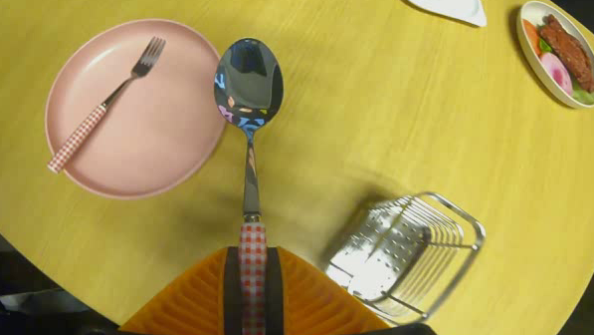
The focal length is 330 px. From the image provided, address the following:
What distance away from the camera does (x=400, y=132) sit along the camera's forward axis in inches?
12.73

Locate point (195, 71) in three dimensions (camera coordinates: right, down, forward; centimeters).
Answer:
(-10.3, -11.2, 30.9)

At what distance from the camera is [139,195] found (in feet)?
0.873

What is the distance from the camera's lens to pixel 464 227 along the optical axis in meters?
0.306

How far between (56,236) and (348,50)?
15.54 inches

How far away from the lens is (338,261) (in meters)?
0.289

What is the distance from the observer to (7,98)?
0.283 metres

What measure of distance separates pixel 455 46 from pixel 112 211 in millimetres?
446

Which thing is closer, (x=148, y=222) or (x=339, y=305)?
(x=339, y=305)

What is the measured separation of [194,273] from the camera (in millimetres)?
121

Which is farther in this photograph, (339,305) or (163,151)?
(163,151)

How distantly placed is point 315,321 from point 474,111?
337mm

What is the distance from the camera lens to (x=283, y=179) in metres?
0.303

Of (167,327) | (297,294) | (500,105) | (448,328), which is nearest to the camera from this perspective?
(167,327)

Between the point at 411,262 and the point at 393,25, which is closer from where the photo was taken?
the point at 411,262

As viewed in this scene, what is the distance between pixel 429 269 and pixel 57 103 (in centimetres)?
43.4

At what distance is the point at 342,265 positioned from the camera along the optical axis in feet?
0.945

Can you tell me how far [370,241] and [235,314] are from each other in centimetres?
22.3

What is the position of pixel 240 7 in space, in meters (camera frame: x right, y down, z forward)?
(-0.064, -0.218, 0.342)

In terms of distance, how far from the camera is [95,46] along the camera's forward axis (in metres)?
0.287

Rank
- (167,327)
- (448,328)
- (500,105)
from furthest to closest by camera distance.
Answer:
(500,105)
(448,328)
(167,327)

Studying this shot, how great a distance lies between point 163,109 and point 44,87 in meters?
0.174

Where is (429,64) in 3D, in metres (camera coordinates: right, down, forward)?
(0.159, -0.132, 0.343)
